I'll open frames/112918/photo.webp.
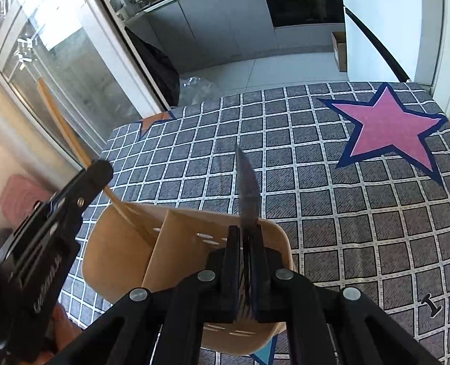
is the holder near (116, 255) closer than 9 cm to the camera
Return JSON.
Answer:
{"estimate": false}
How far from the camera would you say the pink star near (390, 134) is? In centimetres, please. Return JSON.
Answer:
{"estimate_cm": 25.2}
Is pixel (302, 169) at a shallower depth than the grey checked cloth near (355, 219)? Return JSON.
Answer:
{"estimate": false}
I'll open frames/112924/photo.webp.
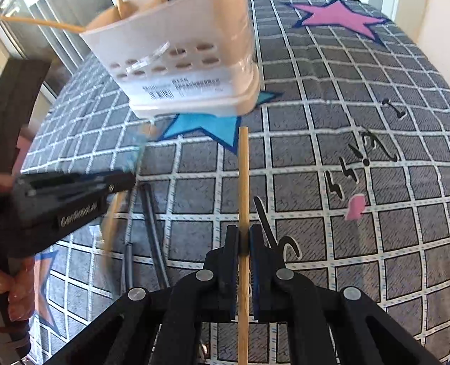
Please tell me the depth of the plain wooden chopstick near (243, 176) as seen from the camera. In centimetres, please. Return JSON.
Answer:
{"estimate_cm": 13.3}
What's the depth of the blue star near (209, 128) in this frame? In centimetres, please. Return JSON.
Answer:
{"estimate_cm": 21.5}
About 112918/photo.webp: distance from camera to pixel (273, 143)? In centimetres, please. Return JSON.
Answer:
{"estimate_cm": 32.0}
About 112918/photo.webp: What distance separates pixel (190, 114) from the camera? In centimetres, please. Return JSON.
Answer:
{"estimate_cm": 44.2}
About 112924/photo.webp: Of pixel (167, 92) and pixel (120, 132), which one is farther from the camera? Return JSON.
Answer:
{"estimate": "pixel (120, 132)"}
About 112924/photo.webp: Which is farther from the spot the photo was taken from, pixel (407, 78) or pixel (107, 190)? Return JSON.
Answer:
{"estimate": "pixel (407, 78)"}
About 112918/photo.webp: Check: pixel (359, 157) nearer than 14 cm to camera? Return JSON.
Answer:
{"estimate": false}
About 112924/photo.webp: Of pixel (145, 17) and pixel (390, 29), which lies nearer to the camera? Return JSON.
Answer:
{"estimate": "pixel (145, 17)"}
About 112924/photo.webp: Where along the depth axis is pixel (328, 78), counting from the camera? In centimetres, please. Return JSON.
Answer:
{"estimate_cm": 21.3}
